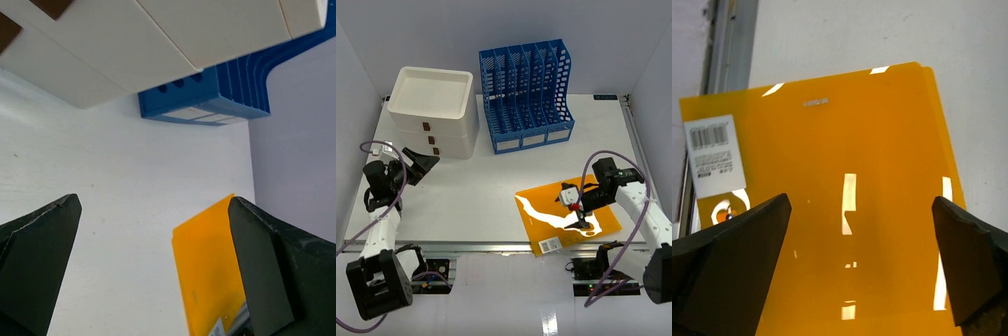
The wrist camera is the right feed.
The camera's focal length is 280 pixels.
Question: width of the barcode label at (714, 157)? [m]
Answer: I'd put it at 0.045 m.

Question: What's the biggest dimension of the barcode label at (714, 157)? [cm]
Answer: I make the barcode label at (714, 157) about 7.1 cm.

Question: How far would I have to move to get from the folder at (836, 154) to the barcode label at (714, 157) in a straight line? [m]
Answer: Roughly 0.111 m.

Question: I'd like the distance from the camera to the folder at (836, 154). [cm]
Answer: Roughly 26.4 cm.

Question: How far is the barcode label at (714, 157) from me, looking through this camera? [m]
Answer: That's 0.247 m.

